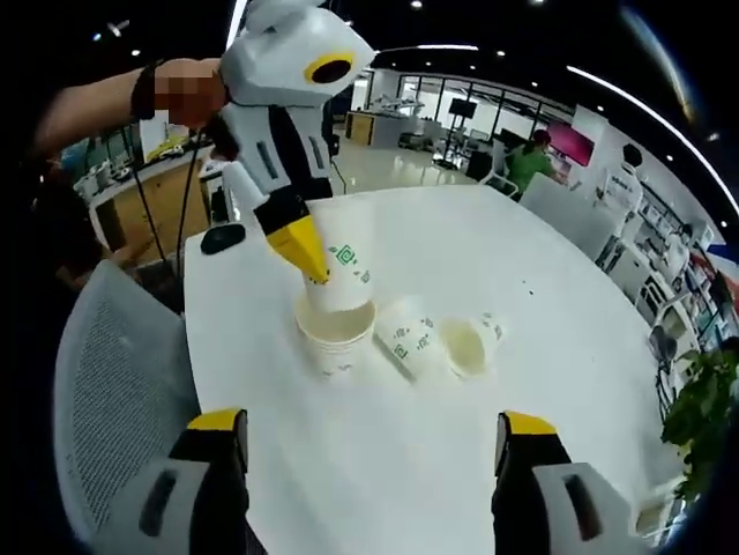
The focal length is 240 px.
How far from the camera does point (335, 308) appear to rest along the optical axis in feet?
0.595

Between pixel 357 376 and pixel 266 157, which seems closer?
pixel 266 157

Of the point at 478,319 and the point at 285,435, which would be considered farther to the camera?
the point at 478,319

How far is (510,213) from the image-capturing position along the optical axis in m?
0.760

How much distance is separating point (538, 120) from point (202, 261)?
18.338ft

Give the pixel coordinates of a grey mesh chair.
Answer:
[104, 370]

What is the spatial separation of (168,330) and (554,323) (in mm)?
672

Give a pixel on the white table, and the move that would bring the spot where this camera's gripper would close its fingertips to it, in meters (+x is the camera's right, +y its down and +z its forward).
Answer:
(462,231), offset (0.221, -0.211, 0.440)

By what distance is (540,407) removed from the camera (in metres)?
0.256

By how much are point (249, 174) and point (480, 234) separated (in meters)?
0.597

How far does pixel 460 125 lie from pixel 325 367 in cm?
533.6

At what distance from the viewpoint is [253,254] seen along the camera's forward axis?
407 mm

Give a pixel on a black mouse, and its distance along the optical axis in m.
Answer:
(222,237), 0.404 m

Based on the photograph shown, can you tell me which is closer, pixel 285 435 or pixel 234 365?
pixel 285 435

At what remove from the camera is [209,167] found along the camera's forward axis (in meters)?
0.379

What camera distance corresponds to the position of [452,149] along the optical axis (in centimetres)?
402.0

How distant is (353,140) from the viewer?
4241 mm

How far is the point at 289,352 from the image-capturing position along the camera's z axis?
284 millimetres

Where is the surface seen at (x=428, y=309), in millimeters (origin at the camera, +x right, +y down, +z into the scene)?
(90, 25, 366)

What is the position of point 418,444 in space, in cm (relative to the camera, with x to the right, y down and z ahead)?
(5.2, 16.4, 22.2)
